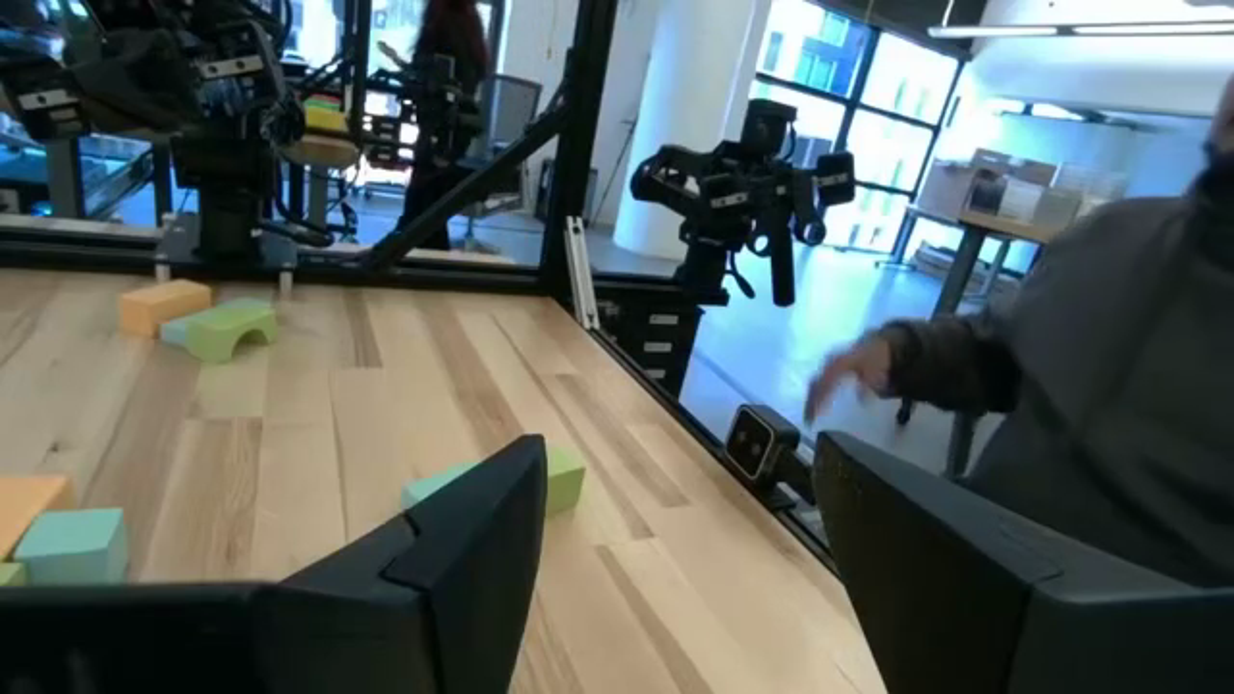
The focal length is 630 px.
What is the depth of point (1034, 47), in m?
4.109
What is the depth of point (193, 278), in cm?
62.5
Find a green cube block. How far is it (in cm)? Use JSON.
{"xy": [567, 471], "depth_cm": 38.9}
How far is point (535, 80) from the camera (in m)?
4.230
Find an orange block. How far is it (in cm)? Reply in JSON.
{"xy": [168, 299], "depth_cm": 51.8}
